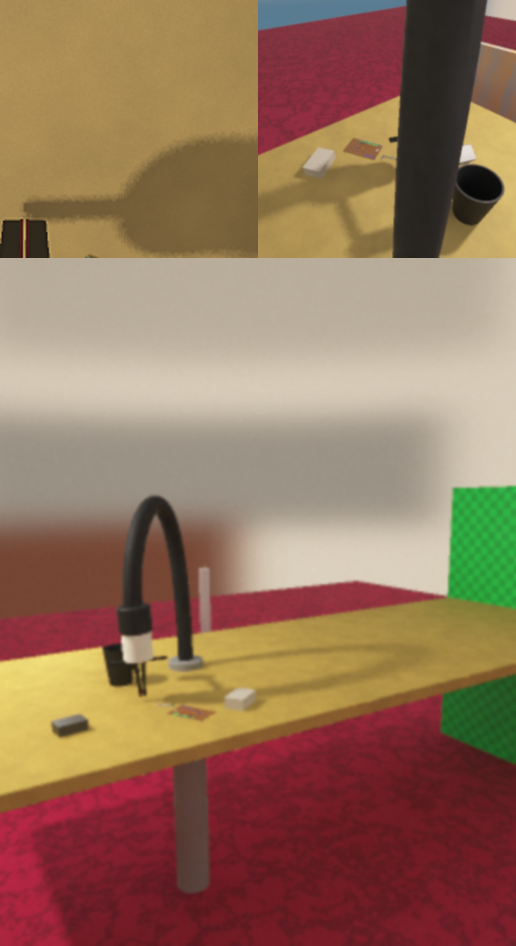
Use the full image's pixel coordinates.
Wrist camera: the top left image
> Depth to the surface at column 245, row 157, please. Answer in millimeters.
approx. 179mm
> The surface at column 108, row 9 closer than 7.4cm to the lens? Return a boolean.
false
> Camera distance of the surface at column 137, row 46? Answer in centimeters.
approx. 13.9cm
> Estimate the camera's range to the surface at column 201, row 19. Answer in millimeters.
approx. 141mm
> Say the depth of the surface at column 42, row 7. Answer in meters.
approx. 0.123m
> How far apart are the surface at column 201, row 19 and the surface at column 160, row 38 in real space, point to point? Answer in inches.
approx. 0.7in
